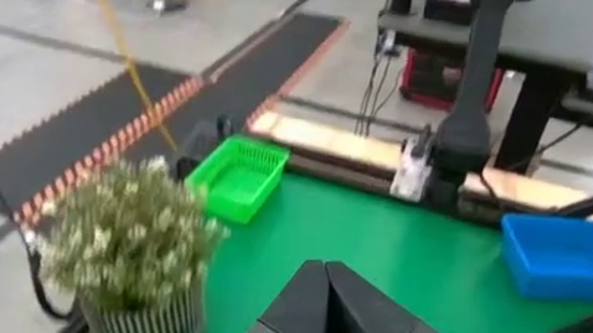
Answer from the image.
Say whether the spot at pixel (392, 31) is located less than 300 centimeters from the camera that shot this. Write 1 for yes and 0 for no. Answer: 1
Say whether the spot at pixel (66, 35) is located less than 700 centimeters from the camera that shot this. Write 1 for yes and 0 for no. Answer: 1
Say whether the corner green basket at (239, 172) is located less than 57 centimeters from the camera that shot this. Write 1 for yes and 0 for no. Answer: 0
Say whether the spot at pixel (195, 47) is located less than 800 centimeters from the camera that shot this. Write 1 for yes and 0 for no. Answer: 1
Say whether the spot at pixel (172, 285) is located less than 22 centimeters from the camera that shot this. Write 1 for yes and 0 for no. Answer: 0
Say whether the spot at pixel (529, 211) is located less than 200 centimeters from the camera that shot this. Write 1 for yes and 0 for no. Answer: 1
